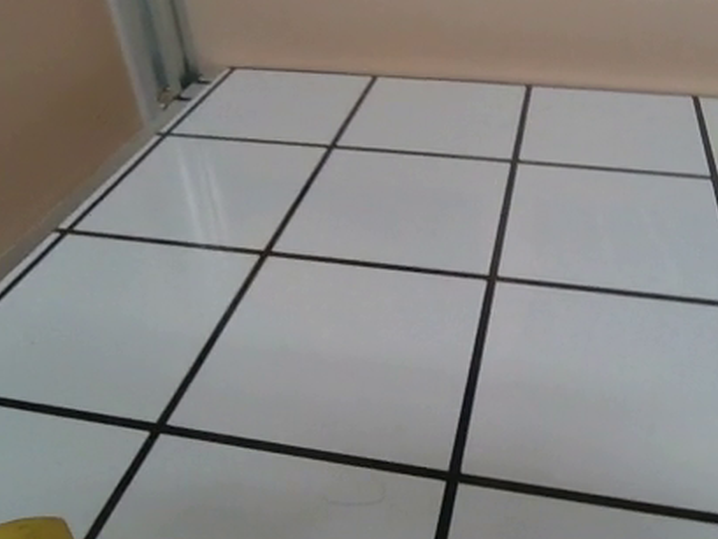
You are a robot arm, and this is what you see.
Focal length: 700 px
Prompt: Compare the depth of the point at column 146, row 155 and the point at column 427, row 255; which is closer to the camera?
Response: the point at column 427, row 255

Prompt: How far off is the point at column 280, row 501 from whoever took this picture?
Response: 0.21m

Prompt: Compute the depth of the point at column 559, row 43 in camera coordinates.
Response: 0.44m

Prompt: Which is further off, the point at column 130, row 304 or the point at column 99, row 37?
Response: the point at column 99, row 37

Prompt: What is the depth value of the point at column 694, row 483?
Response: 0.20m

